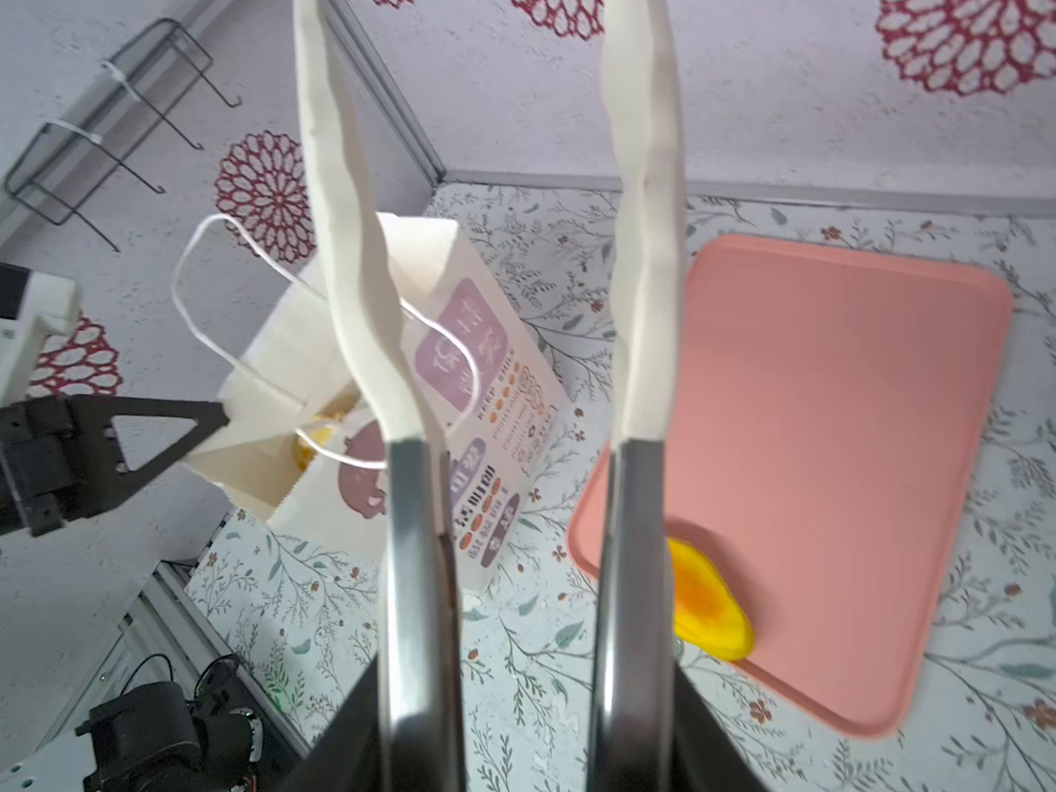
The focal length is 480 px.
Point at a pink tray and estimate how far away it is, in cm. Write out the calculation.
Location: (838, 347)
Edges: (793, 702), (855, 252)
Span in the image = √((855 − 793)² + (702 − 252)²) = 454 px
Physical span ≈ 38.4 cm
Depth = focal length × physical span / span in the image = 480 × 38.4 / 454 = 40.6 cm
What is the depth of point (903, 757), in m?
0.31
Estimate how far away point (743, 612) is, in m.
0.35
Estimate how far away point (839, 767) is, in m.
0.32
